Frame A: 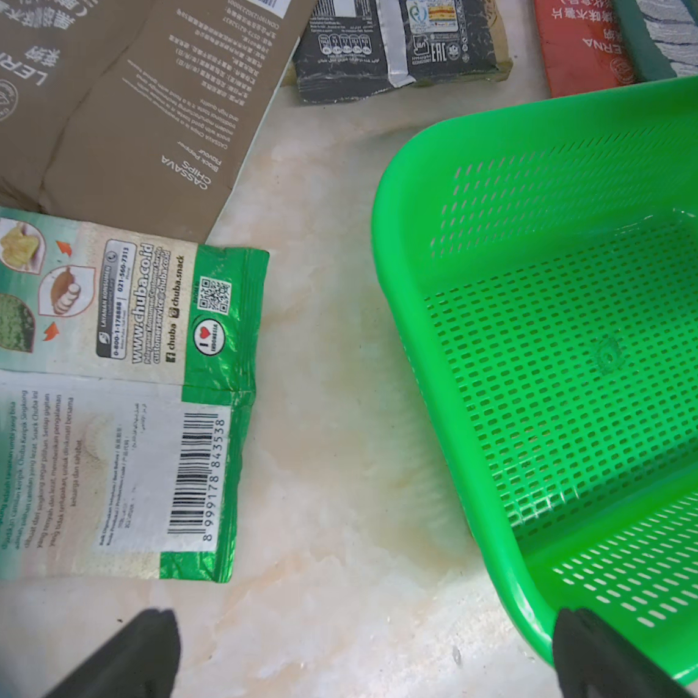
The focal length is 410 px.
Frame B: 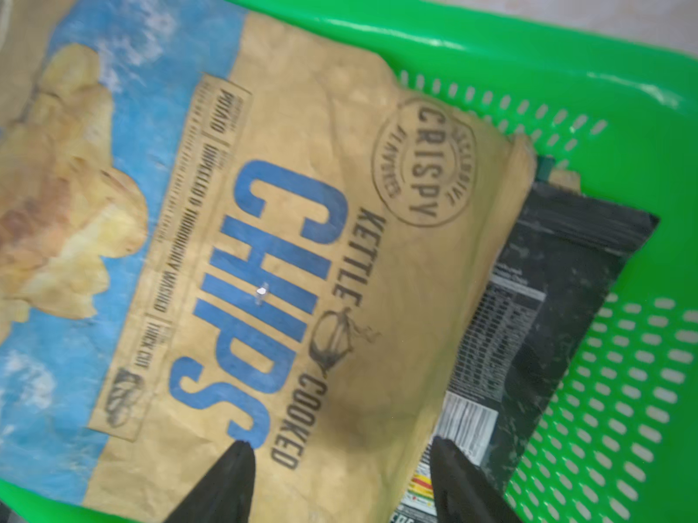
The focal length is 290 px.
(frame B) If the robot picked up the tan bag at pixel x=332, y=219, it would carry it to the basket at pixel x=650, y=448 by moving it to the right in the frame.
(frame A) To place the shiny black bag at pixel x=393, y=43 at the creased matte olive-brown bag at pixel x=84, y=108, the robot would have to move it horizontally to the left in the image.
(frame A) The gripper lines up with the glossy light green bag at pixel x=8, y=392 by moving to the left.
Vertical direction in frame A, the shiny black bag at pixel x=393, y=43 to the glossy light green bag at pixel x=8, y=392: down.
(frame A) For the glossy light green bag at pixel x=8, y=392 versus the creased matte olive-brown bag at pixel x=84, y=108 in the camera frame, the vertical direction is down.
